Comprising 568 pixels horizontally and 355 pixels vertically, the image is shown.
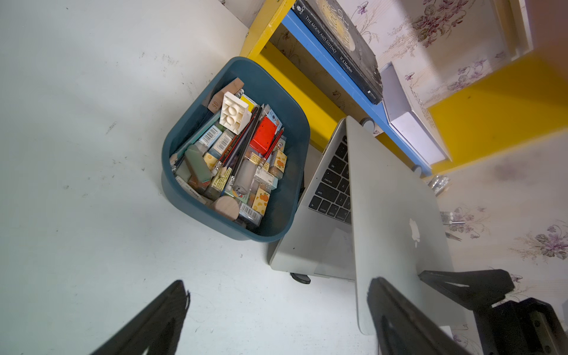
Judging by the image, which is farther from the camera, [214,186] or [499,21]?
[499,21]

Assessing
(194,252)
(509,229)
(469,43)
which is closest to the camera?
(194,252)

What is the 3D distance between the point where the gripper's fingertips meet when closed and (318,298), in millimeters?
260

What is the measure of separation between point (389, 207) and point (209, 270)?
0.223 meters

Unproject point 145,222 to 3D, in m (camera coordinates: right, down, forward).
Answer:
(-0.136, 0.044, 0.201)

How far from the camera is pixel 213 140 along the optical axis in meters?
0.261

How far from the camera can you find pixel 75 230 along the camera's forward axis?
170 millimetres

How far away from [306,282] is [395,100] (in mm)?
369

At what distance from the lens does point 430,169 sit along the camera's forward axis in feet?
1.652

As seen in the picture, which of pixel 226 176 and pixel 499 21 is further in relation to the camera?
pixel 499 21

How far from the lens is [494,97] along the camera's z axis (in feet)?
1.525

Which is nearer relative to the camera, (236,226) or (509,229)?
(236,226)

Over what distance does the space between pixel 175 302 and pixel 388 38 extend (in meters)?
0.642

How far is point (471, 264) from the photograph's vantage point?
2.252 ft

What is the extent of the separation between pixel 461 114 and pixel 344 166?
1.534 ft

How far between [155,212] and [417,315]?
22.8 centimetres

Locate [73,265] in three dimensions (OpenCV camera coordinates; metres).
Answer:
(-0.169, 0.069, 0.162)

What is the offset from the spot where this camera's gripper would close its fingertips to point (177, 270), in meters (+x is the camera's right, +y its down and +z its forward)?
(-0.107, 0.041, 0.110)

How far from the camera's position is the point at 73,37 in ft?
0.728

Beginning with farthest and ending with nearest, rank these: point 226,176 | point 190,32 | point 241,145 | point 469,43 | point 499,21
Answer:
1. point 469,43
2. point 499,21
3. point 190,32
4. point 241,145
5. point 226,176

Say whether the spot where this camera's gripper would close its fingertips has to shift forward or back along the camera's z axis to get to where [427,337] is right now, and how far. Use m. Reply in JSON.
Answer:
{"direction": "back", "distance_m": 0.034}

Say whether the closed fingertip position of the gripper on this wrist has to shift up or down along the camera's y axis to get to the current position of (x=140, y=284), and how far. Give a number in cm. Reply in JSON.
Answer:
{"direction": "down", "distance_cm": 4.3}

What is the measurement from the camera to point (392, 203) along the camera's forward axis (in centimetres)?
25.2

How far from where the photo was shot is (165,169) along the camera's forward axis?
0.169 meters

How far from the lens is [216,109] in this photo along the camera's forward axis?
0.924 ft

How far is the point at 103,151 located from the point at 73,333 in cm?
14.4

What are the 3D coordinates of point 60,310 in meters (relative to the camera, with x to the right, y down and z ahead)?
(-0.166, 0.096, 0.151)
